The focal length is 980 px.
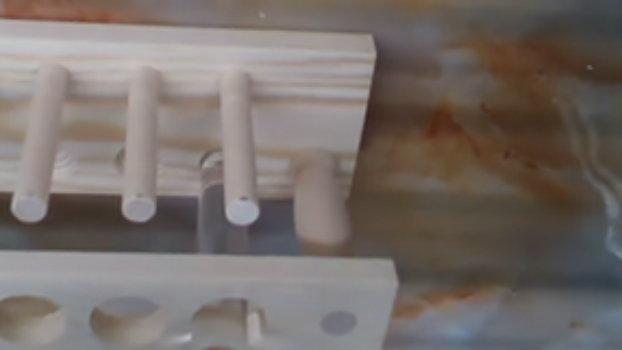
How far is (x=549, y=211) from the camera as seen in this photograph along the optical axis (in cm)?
38.5

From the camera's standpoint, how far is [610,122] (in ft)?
1.178

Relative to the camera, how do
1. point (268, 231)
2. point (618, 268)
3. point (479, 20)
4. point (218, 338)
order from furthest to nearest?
point (618, 268)
point (268, 231)
point (479, 20)
point (218, 338)

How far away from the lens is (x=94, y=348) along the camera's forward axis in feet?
0.937

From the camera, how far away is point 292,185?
1.128 ft

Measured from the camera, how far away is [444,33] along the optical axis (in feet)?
1.072

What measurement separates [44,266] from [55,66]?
7.0cm

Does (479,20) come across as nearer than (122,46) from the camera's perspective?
No

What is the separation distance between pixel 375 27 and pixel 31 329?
14.4 centimetres

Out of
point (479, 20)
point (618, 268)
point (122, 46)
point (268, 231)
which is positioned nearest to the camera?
point (122, 46)

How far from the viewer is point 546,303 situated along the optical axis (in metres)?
0.419

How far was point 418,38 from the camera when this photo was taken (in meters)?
0.326

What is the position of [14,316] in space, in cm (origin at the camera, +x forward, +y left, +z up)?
(28.2, 8.6, -4.1)

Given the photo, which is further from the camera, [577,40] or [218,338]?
[577,40]

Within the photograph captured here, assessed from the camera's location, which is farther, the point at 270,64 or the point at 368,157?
the point at 368,157

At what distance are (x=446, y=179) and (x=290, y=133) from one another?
70 millimetres

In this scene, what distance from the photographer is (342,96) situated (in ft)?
1.059

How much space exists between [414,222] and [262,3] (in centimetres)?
11.5

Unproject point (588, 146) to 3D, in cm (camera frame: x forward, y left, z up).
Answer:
(36.6, -10.0, 1.0)

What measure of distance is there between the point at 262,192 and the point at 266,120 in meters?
0.032

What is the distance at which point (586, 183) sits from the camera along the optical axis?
0.378m

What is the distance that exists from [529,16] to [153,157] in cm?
13.5

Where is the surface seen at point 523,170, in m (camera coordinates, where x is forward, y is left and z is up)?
(0.369, -0.078, 0.002)
